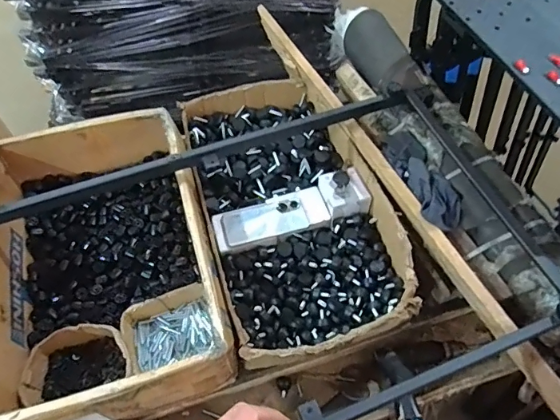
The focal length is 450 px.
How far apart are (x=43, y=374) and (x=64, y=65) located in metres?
1.117

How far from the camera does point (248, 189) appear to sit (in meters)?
0.955

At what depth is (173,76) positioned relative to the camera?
5.216ft

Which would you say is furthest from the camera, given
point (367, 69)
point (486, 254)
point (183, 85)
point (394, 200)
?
point (183, 85)

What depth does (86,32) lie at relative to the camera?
144.0 cm

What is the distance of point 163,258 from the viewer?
34.44 inches

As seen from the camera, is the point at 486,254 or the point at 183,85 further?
the point at 183,85

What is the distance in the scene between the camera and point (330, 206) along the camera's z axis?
0.877 metres

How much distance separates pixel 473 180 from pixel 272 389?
50.9 centimetres

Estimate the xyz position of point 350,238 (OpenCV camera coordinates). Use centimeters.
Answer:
(13.6, 5.5, 86.8)

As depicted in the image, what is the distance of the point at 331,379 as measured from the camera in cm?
82.9

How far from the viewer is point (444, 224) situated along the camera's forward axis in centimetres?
76.7

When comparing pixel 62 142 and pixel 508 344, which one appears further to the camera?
pixel 62 142

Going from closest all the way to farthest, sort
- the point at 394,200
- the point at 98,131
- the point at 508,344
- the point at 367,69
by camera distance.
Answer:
the point at 508,344, the point at 394,200, the point at 98,131, the point at 367,69

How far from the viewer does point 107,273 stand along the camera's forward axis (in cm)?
86.9

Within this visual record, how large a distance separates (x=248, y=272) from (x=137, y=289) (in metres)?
0.218

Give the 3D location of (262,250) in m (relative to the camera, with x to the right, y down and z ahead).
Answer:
(-0.033, 0.077, 0.866)

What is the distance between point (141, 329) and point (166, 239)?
0.566 ft

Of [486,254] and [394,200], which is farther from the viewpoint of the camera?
[394,200]

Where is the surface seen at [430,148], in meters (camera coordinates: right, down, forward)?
(0.283, -0.115, 0.845)

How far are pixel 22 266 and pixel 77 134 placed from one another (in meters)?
0.270

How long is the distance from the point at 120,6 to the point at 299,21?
0.572 meters

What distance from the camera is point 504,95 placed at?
1.246 meters
